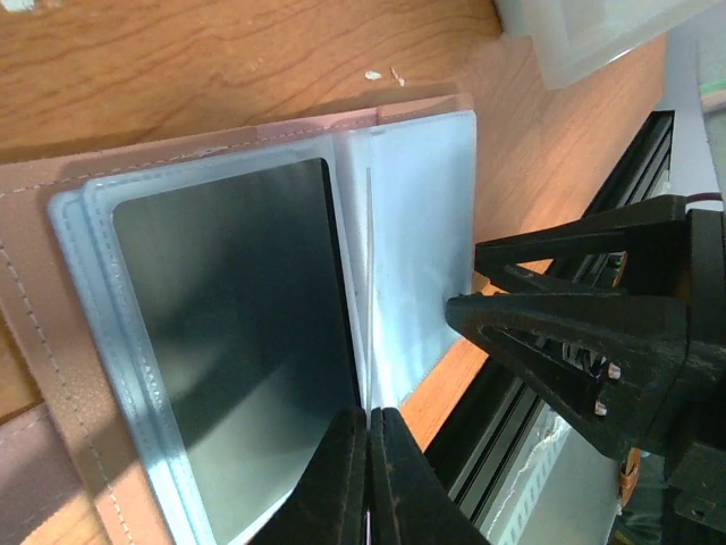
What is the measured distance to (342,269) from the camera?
5.26 inches

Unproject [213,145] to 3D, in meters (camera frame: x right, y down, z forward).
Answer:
(-0.034, -0.029, 0.102)

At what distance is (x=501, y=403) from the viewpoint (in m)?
0.256

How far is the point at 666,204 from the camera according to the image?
0.158m

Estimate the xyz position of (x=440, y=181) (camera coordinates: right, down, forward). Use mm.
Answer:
(29, -33, 158)

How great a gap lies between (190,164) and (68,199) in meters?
0.025

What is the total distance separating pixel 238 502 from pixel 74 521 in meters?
0.040

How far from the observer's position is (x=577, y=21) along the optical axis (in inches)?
6.20

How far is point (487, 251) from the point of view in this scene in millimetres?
193

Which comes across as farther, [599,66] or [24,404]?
[599,66]

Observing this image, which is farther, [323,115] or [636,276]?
[636,276]

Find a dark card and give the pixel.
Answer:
[227,341]

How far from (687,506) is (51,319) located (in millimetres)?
177

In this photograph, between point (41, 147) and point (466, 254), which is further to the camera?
point (466, 254)

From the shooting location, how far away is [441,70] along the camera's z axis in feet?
0.542

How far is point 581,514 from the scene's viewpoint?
448 mm

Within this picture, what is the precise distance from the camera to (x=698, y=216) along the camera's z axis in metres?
0.149

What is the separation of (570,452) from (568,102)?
284 mm
